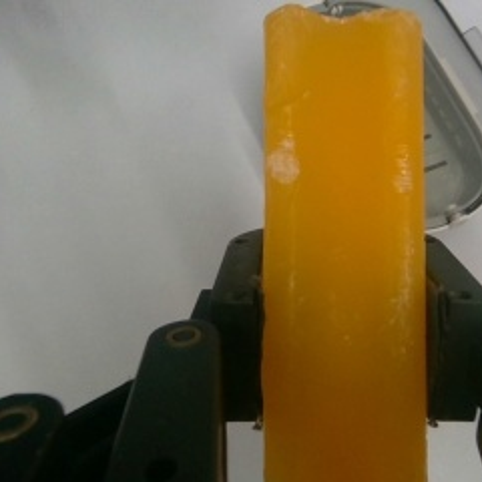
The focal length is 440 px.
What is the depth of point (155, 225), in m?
0.236
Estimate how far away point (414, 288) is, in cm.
7.9
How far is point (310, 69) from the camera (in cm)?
7.9
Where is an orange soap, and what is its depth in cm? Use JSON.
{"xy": [344, 248], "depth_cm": 7.8}
